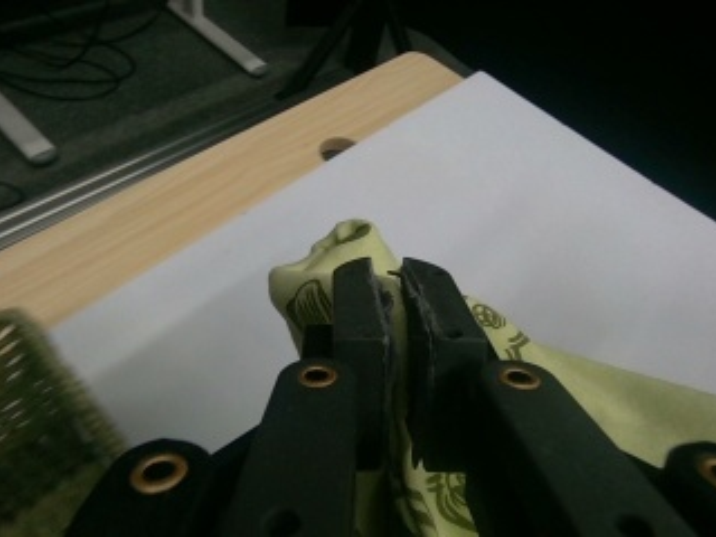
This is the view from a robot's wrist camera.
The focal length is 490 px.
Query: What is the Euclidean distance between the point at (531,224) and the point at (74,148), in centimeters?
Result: Taking depth into account, the point at (531,224) and the point at (74,148) are 126 cm apart.
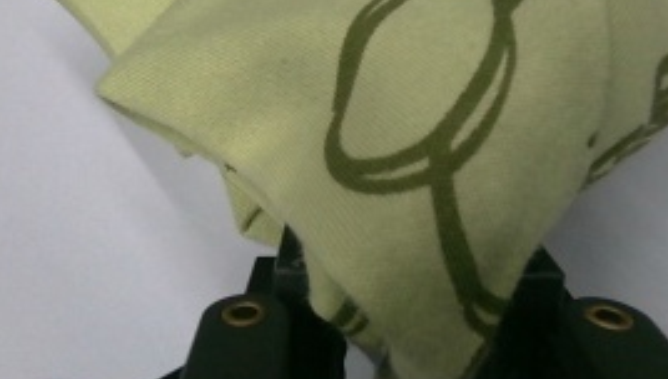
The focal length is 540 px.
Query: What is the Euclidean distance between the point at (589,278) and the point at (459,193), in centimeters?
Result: Taking depth into account, the point at (589,278) and the point at (459,193) are 7 cm apart.
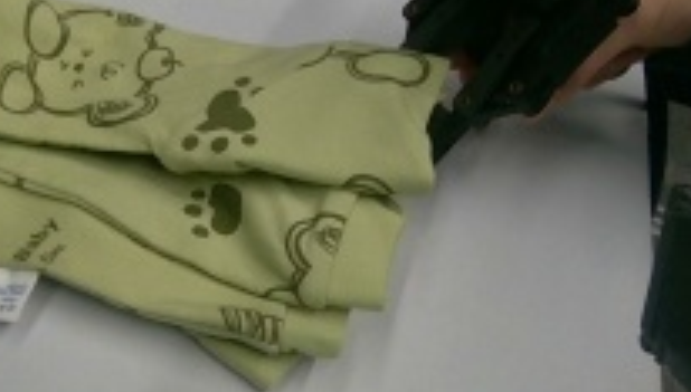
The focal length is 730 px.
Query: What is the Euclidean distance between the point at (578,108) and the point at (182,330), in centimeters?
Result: Taking depth into account, the point at (578,108) and the point at (182,330) are 27 cm apart.
